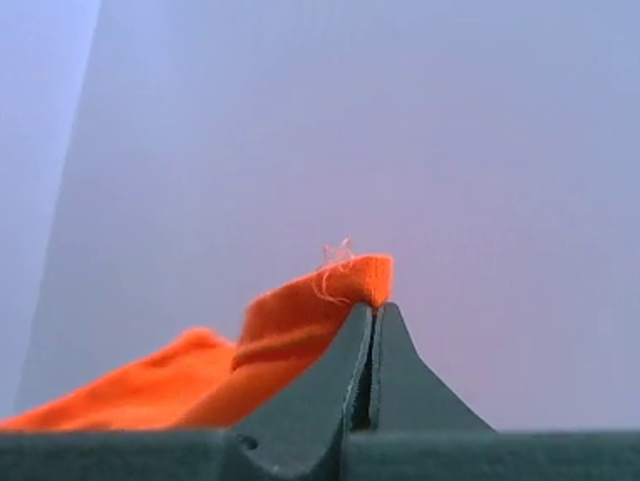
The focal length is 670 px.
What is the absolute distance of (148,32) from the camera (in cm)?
99.5

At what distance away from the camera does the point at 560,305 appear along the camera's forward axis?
0.592m

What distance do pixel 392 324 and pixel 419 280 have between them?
56.7cm

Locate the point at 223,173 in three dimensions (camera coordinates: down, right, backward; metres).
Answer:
(-0.087, -0.123, -0.881)

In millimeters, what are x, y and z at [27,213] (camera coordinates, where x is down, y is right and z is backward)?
(-44, -465, -1122)

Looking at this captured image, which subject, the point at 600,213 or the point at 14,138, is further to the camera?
the point at 14,138

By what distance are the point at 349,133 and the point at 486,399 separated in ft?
1.079

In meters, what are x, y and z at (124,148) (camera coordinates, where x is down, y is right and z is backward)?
(-0.137, -0.286, -1.020)

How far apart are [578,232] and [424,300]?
17.6cm

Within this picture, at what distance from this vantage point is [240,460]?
0.041 m

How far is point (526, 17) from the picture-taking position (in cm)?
62.4

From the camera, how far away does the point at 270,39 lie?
0.835 metres

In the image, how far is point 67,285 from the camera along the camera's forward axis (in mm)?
1102

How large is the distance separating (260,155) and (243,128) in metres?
0.048

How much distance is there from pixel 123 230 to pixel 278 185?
31.2 cm

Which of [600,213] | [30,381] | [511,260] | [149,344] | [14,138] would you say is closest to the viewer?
[600,213]

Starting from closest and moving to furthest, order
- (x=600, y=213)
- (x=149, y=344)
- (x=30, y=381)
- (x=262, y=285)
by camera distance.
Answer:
(x=600, y=213)
(x=262, y=285)
(x=149, y=344)
(x=30, y=381)

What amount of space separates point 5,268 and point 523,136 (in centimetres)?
86.3

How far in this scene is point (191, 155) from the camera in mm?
923

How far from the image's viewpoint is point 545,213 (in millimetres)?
608

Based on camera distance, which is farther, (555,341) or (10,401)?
(10,401)

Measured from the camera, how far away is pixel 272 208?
0.825 m
